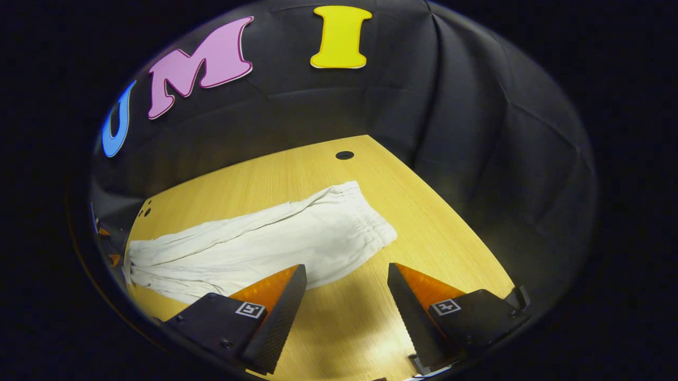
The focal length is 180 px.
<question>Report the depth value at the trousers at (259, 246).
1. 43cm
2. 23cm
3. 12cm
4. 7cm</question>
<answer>2.</answer>
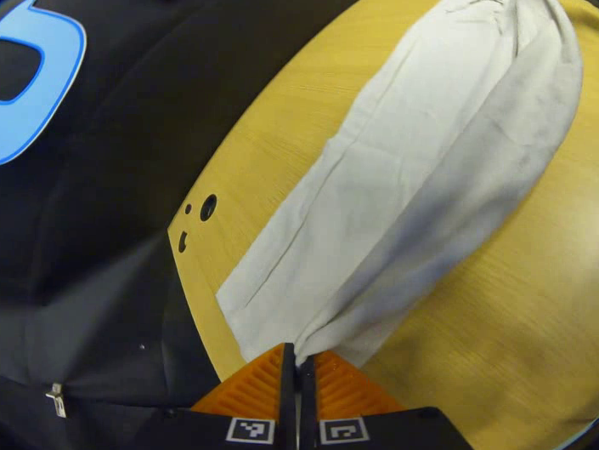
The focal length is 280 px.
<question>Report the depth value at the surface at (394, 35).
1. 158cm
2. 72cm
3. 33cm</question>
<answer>3.</answer>
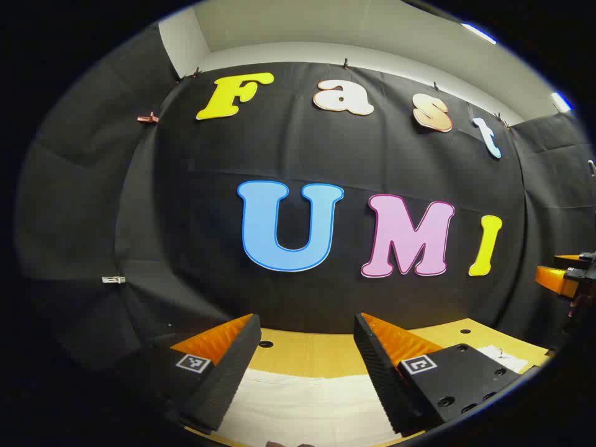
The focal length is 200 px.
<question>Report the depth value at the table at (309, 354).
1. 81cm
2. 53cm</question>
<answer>2.</answer>
